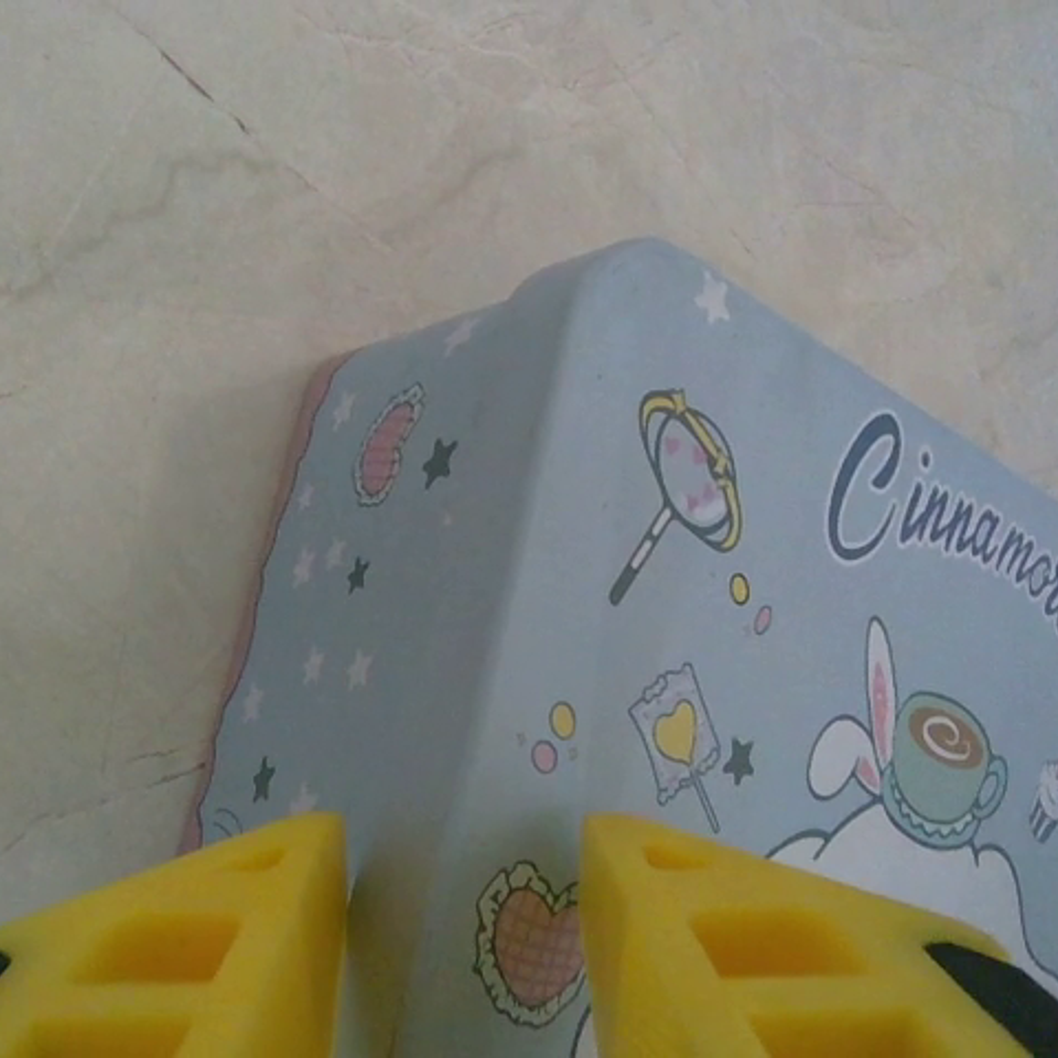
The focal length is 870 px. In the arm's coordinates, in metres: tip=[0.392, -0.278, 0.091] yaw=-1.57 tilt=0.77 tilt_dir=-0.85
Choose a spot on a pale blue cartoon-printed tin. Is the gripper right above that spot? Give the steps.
Pale blue cartoon-printed tin: at (613, 549)
Where the gripper would land: (464, 859)
Error right in the image ≈ 0.019 m
Error up in the image ≈ 0.033 m
Image right, in the arm's axes = (cos(yaw), sin(yaw)) = (cos(-1.57), sin(-1.57)) = (0.001, -1.000)
Image up, in the arm's axes = (-sin(yaw), cos(yaw)) = (1.000, 0.001)
Move = error right × image right + error up × image up = 0.019 × (0.001, -1.000) + 0.033 × (1.000, 0.001) = (0.033, -0.019) m
Goal = tip + move = (0.392, -0.278) + (0.033, -0.019) = (0.425, -0.297) m
Length of the move = √(0.033² + (-0.019)²) = 0.038 m
Lined up (within 0.02 m)? 0.038 ≥ 0.02, so no
